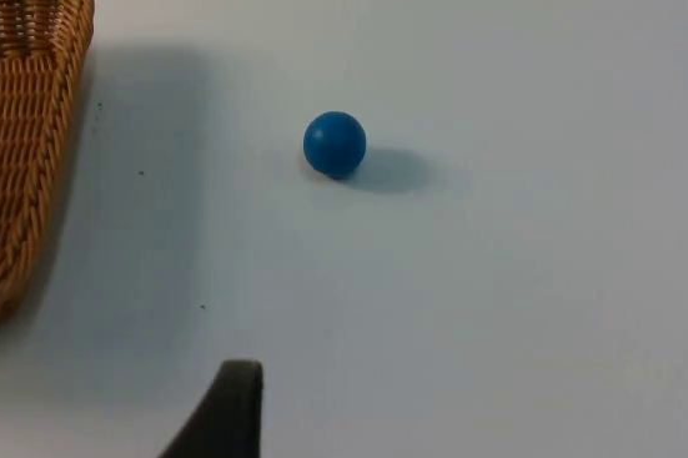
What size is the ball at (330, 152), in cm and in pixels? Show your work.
Physical size ≈ 4.3 cm
Edges: (320, 173), (349, 115)
Size in the image = √((349 − 320)² + (173 − 115)²) = 65 px
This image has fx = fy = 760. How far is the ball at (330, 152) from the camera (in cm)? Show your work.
Distance from the camera = focal length × physical size / size in the image = 760 × 4.3 / 65 = 50.3 cm
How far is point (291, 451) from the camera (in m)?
0.393
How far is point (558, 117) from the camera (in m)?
0.555
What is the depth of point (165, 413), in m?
0.407
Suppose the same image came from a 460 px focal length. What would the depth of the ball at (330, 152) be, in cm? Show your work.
Distance from the camera = focal length × physical size / size in the image = 460 × 4.3 / 65 = 30.4 cm
